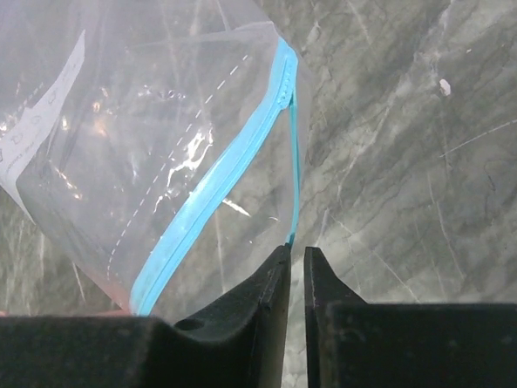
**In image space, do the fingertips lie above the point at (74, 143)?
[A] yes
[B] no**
B

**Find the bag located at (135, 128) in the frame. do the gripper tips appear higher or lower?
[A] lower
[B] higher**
A

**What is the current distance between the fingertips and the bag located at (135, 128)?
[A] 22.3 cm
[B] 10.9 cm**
A

